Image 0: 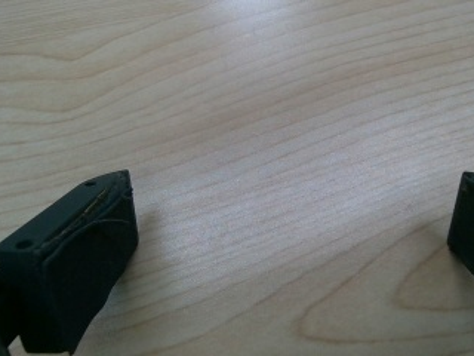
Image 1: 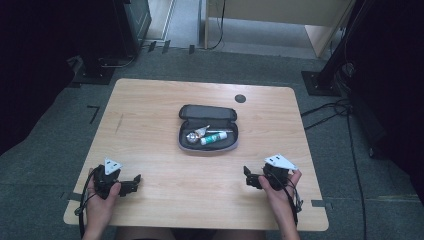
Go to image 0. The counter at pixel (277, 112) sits 115 millimeters from the camera.
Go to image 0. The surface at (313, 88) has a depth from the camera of 118 millimeters.
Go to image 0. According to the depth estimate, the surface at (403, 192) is 99 millimeters from the camera.
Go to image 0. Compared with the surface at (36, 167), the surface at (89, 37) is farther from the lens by 24 millimeters.
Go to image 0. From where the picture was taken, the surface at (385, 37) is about 126 millimeters away.
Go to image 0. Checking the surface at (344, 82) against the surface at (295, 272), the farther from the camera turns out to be the surface at (344, 82).
